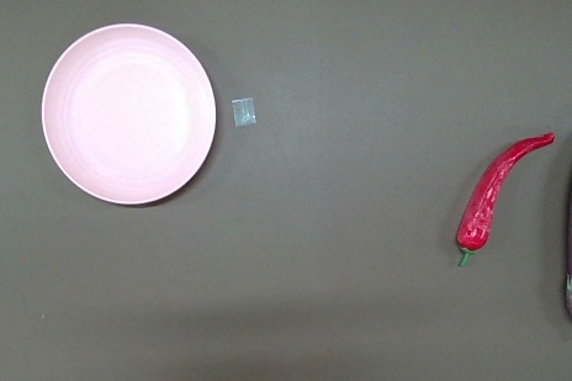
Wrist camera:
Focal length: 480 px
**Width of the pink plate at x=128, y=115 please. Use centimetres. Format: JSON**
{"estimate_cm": 19.9}

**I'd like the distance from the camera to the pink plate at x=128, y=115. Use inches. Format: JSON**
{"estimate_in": 21.8}

